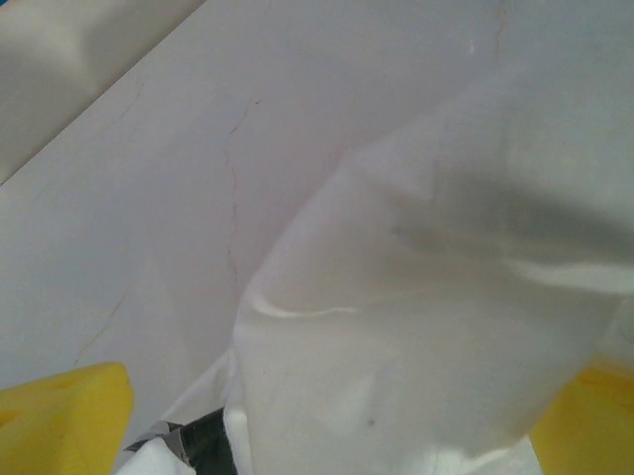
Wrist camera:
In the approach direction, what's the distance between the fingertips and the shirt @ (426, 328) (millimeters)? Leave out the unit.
125
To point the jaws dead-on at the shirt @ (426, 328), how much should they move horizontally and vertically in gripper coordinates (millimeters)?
right 65, down 84
